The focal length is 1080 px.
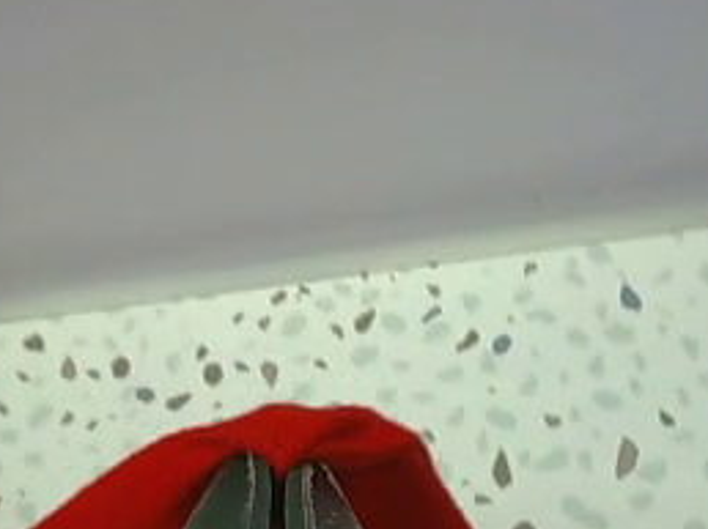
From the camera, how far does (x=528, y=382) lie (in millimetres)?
699

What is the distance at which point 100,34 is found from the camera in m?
0.644

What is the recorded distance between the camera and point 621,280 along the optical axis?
28.87 inches

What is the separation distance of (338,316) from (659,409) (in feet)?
0.730

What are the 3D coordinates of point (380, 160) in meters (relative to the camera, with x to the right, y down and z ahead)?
(0.017, -0.069, 0.738)

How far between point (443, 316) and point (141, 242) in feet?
0.753

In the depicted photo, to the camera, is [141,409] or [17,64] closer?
[17,64]

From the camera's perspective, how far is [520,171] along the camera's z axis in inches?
29.61

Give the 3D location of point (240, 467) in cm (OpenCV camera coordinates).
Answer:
(-1.4, 2.6, 13.5)

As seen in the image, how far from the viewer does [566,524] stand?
63.6 cm

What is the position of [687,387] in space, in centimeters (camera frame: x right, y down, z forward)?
(20.6, 7.7, 67.7)

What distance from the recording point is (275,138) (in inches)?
28.23

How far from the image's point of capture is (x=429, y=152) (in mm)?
733

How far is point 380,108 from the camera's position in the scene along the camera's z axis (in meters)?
0.701

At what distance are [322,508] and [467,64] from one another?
58.0 centimetres

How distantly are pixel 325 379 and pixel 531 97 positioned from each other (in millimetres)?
226

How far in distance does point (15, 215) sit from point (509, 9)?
1.217 feet

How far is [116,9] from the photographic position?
63.0 centimetres

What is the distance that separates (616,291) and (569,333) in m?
0.044
